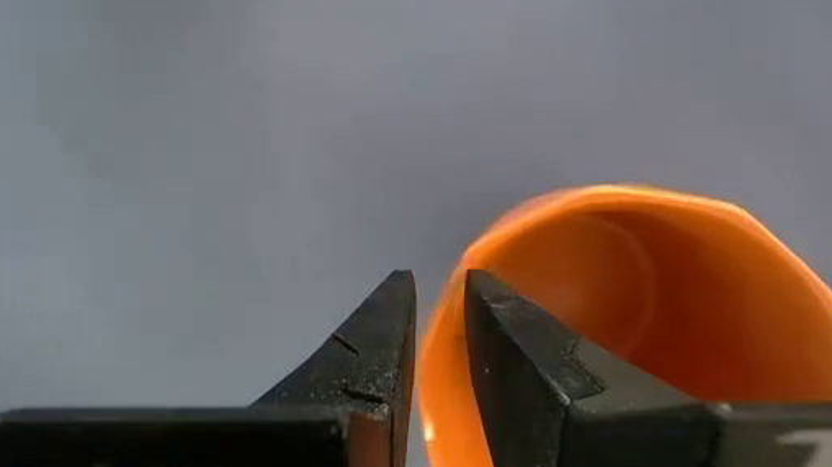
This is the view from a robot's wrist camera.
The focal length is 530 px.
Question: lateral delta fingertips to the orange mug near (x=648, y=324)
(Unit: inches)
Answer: right 2.7 in

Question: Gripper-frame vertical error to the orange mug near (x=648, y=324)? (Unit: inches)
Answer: down 1.5 in

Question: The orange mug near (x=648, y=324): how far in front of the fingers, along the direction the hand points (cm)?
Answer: approx. 5.1 cm

